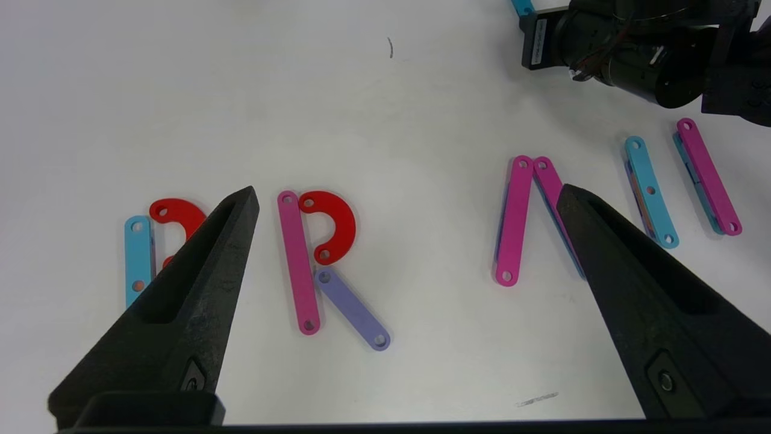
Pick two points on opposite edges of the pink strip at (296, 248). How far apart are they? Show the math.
True size ≈ 13.0 cm
Edges: (286, 191), (311, 334)
Size in pixels = sqrt((311 - 286)^2 + (334 - 191)^2) = 145 px
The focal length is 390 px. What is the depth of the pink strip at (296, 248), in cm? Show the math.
Depth = focal length * true size / size in pixels = 390 * 13.0 / 145 = 35.0 cm
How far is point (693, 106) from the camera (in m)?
0.443
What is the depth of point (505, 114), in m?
0.418
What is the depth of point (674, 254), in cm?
38.1
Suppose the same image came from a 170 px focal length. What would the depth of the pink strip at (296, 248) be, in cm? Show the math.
Depth = focal length * true size / size in pixels = 170 * 13.0 / 145 = 15.2 cm
